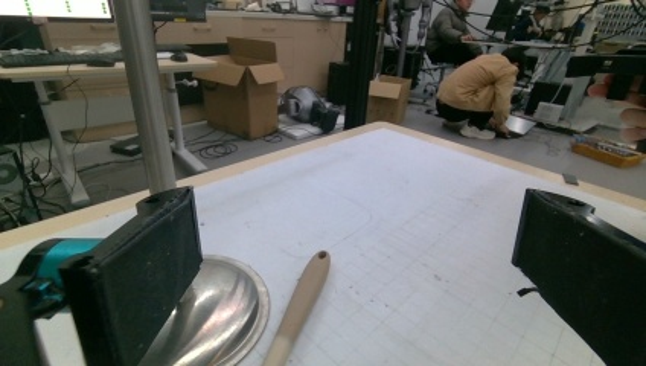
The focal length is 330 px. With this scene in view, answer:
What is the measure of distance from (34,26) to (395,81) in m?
2.507

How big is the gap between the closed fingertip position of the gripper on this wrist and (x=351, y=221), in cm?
32.5

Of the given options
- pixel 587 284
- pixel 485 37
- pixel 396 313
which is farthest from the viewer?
pixel 485 37

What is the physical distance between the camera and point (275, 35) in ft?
9.774

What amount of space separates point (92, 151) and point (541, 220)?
8.281 ft

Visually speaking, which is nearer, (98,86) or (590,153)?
(98,86)

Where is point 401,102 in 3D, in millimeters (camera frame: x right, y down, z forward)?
(705, -723, 2986)

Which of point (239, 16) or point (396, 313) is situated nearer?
point (396, 313)

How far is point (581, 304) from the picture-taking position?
0.068 meters

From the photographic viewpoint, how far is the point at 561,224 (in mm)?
73

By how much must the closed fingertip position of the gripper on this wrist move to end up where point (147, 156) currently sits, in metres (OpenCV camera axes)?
(-0.126, -0.025, 0.103)

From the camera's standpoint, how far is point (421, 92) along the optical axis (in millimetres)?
3888

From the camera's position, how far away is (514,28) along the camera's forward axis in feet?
12.001

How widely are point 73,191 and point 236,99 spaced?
1201mm

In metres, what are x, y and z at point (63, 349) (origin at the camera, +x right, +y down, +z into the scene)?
(-0.202, 0.130, 0.255)

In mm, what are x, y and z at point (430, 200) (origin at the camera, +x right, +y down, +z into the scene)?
(161, 26, 497)

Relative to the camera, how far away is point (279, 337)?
271 millimetres

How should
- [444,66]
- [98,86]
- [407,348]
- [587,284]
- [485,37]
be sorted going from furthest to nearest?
[444,66] > [485,37] > [98,86] > [407,348] > [587,284]

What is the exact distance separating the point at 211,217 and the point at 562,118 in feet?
12.785

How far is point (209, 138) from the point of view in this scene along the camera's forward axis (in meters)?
2.448

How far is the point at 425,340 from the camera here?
281 mm

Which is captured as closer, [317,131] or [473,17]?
[317,131]

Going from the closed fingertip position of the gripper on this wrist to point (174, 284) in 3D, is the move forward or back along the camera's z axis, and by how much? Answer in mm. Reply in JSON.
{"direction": "back", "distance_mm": 41}

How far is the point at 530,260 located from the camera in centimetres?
8.4

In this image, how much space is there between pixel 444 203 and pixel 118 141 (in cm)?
238.6

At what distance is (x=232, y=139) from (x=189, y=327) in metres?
2.304

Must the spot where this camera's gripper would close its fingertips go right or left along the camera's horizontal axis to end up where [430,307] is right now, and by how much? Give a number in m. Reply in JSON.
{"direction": "right", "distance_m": 0.092}
